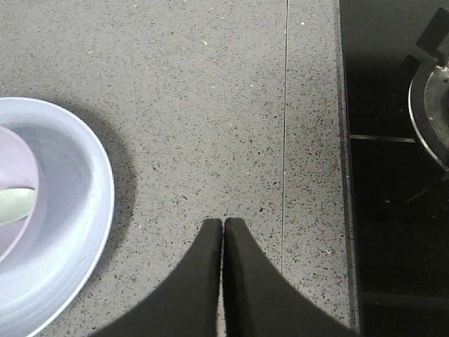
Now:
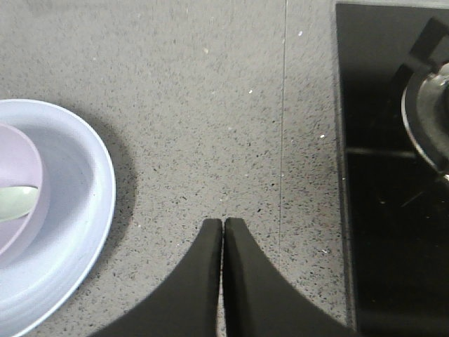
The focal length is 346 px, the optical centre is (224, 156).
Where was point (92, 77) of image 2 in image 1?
[88, 72]
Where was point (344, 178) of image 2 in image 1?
[348, 176]
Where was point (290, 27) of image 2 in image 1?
[292, 16]
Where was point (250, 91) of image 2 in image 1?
[251, 85]
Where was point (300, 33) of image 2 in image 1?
[303, 23]
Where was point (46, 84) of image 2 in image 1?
[41, 80]
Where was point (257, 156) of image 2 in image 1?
[259, 153]
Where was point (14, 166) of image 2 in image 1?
[10, 166]
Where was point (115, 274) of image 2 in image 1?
[116, 277]
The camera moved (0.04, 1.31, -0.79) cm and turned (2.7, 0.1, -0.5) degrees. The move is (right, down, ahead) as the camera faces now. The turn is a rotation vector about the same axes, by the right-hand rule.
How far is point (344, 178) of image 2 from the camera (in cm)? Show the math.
Same point in image 1: (348, 176)
Lens distortion: small
Corrected for the turn = (348, 176) rotated by (-2.7, -0.1, 0.5) degrees = (348, 193)
Disparity in y = 193 - 178 = 15 px
Pixels from centre = 193 - 156 = 37 px
Depth = (focal length * move down - pixels from centre * move ahead) / disparity = (346 * 1.31 - 37 * (-0.79)) / 15 = (453.26 - (-29.23)) / 15 = 482.49 / 15 = 32.2 cm
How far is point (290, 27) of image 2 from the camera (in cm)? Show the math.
Same point in image 1: (292, 16)
Lens distortion: small
Corrected for the turn = (292, 16) rotated by (-2.7, -0.1, 0.5) degrees = (291, 35)
Disparity in y = 35 - 27 = 8 px, too small to triangulate
Depth ≈ 42.4 cm
